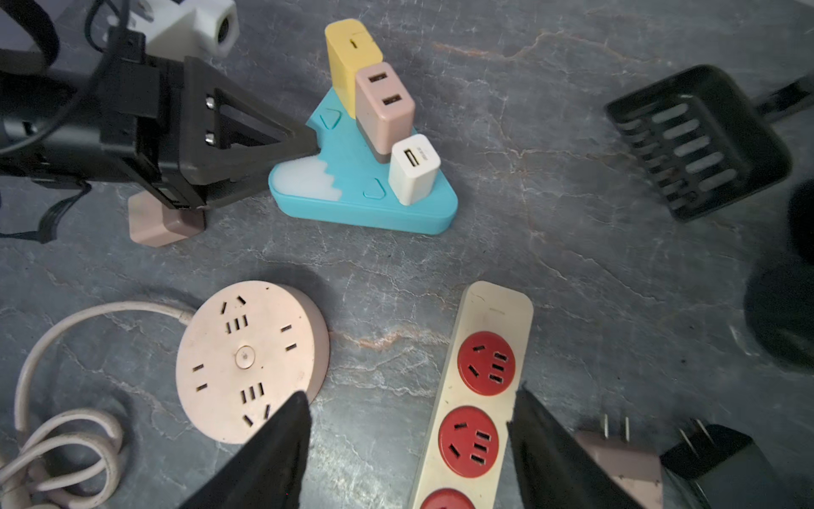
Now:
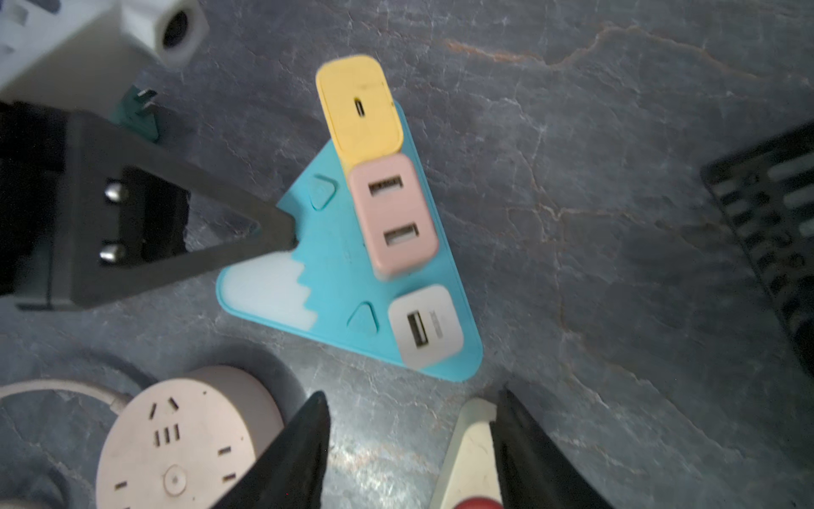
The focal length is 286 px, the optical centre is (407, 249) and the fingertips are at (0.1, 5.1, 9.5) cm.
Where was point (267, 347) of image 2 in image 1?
[308, 266]
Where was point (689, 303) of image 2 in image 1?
[613, 205]
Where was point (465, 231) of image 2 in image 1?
[456, 170]
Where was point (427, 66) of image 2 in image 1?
[421, 60]
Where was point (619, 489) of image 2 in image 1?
[578, 334]
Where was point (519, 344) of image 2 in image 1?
[501, 243]
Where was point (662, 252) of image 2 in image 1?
[592, 174]
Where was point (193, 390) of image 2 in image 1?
[258, 287]
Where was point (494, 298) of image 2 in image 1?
[480, 214]
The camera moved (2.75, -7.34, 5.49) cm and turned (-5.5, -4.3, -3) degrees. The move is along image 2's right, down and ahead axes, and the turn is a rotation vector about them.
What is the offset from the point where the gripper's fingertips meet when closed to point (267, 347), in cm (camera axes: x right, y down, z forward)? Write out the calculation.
Same point in image 1: (308, 266)
Lens distortion: small
With the camera's turn undone = (308, 266) rotated by (5.5, 4.3, 3) degrees = (331, 234)
Disparity in y = 234 − 347 = -113 px
Pixels from centre = 234 − 249 = -15 px
Depth = (focal length × move down − pixels from centre × move ahead) / disparity = (286 × (-7.34) − (-15) × 5.49) / (-113) = (-2099.24 − (-82.35)) / (-113) = -2016.89 / (-113) = 17.8 cm
Right of the camera ≈ -8.8 cm
Down from the camera ≈ 5.7 cm
Offset = (right, down, depth) − fingertips = (-8.8, 5.7, 17.8) − (0.1, 5.1, 9.5) = (-8.9, 0.6, 8.3) cm
Between the fingers? no
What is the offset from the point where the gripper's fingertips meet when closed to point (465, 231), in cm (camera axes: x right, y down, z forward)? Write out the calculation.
Same point in image 1: (456, 170)
Lens distortion: small, but non-square pixels can throw off triangulation
Depth by eye ≈ 18.0 cm
Right of the camera = (x − centre x) × depth / focal length = (465 − 407) × 18.0 / 286 = 3.7 cm
Down from the camera = (y − centre y) × depth / focal length = (231 − 249) × 18.0 / 286 = -1.1 cm
Offset = (right, down, depth) − fingertips = (3.7, -1.1, 18.0) − (0.1, 5.1, 9.5) = (3.6, -6.2, 8.5) cm
Between the fingers? no
